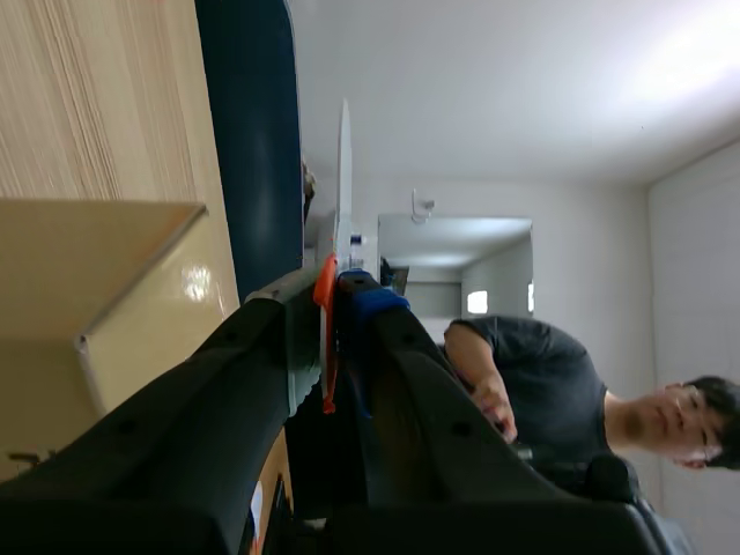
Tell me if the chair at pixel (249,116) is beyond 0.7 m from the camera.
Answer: no
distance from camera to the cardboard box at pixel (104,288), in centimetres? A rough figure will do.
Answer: about 13 cm
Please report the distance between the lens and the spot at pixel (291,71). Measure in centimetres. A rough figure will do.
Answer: about 55 cm
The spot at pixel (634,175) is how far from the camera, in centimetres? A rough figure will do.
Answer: about 258 cm
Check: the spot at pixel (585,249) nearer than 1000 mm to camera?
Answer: no
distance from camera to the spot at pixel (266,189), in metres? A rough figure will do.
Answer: about 0.58 m
